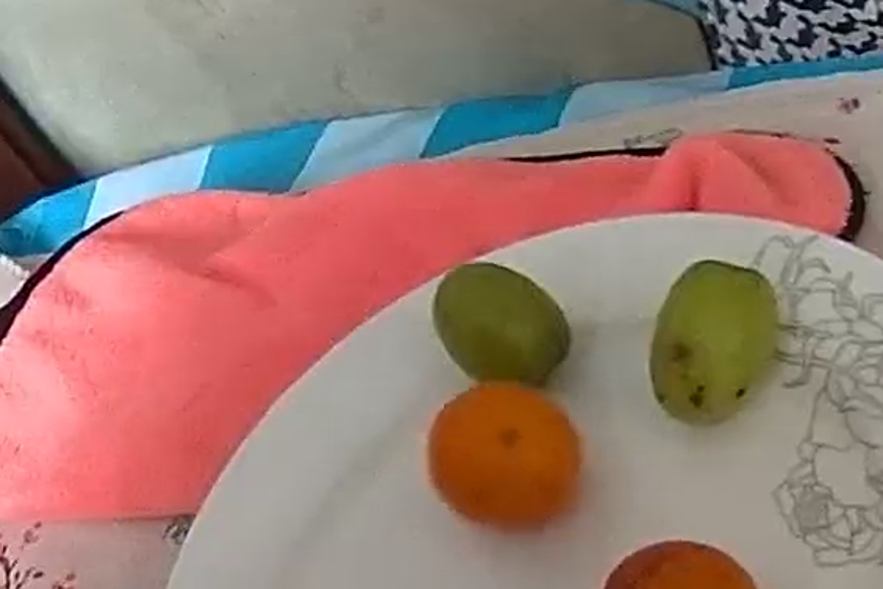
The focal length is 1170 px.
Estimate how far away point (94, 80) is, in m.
0.487
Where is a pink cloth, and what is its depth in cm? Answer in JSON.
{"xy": [142, 355], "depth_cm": 34.5}
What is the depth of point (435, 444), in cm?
26.6
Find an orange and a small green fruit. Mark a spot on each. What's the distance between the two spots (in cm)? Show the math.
Orange: at (497, 447), depth ≈ 25.7 cm
Small green fruit: at (497, 321), depth ≈ 28.0 cm
Difference across the image ≈ 3.1 cm
Depth difference = 28.0 - 25.7 = 2.3 cm
Total distance = sqrt(difference across the image^2 + depth difference^2) = sqrt(3.1^2 + 2.3^2) = 3.9 cm
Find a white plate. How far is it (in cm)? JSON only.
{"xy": [880, 489], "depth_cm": 23.3}
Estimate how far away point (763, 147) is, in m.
0.299
